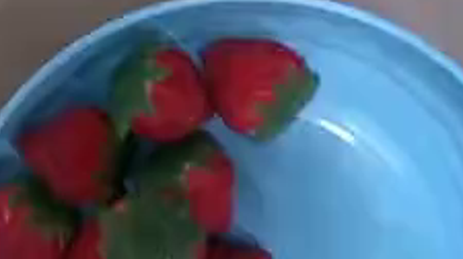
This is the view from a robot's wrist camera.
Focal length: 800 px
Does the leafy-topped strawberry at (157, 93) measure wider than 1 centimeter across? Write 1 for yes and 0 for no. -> 1
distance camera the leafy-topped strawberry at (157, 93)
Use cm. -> 23.8 centimeters
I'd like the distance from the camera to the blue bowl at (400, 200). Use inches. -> 10.7 inches
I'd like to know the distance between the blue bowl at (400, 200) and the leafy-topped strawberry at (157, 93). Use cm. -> 9.6 centimeters
